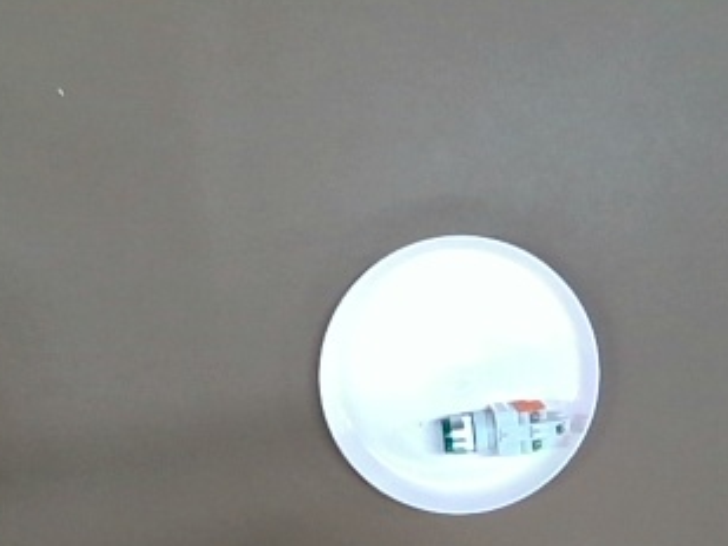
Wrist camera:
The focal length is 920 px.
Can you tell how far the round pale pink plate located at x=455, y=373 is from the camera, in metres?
0.610 m

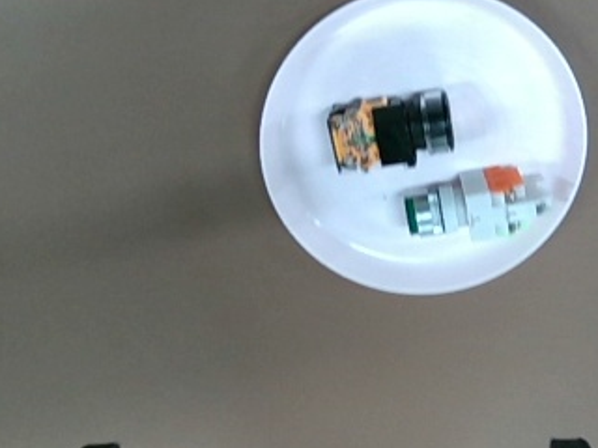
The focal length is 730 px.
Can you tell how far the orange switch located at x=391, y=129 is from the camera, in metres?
0.388 m

